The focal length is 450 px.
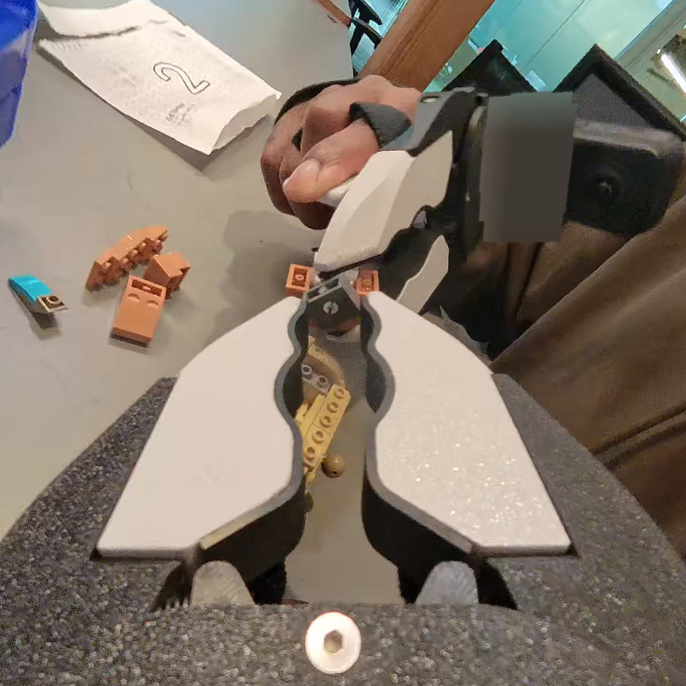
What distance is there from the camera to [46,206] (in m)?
0.209

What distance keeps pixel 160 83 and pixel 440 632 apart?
1.273ft

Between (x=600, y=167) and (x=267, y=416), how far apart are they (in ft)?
0.661

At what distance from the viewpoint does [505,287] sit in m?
0.386

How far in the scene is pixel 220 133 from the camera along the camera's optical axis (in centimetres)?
31.4

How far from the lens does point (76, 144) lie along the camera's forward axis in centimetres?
24.6

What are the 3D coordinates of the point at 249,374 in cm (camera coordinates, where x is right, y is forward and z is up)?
(-2.0, 9.5, -0.6)

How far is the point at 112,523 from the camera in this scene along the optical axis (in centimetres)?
6.7

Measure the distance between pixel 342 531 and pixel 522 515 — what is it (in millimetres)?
152

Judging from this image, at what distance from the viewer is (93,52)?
0.306 m

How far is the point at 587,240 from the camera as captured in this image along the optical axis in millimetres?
343

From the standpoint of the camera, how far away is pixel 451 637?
0.167 ft

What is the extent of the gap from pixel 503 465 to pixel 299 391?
50 mm

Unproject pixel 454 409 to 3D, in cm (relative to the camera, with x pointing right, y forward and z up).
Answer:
(2.1, 8.7, -1.2)

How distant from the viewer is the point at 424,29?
1.360 metres

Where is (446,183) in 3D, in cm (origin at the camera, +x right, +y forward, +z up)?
(4.6, 20.0, 7.1)
